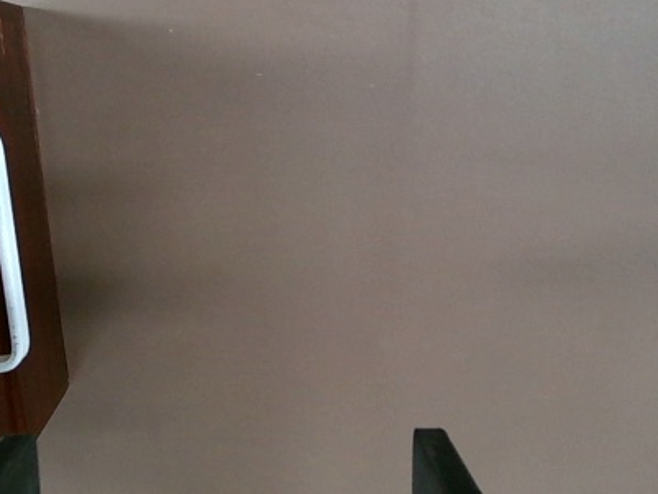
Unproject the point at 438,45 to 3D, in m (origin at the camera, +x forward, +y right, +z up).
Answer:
(0.529, 0.090, 0.168)

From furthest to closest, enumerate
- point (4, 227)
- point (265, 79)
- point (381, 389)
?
1. point (381, 389)
2. point (265, 79)
3. point (4, 227)

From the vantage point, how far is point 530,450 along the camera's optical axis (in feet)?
2.150

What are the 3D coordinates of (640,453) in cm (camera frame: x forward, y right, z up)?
(66.6, 30.3, -20.1)

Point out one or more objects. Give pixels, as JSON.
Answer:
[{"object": "drawer", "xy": [33, 281]}]

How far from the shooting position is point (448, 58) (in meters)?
0.533

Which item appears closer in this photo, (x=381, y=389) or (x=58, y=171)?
(x=58, y=171)

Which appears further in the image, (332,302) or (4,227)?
(332,302)

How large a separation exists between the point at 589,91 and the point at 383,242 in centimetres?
21.6

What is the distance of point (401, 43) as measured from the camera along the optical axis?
1.724ft

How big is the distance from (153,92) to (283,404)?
31.5cm

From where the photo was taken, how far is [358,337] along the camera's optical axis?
604 mm

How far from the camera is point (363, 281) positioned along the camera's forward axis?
0.587 metres

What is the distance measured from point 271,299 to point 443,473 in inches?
18.20

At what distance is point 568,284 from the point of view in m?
0.604

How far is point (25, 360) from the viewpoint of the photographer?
1.595 ft

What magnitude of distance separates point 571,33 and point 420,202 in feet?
0.609

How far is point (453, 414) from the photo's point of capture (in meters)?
0.637
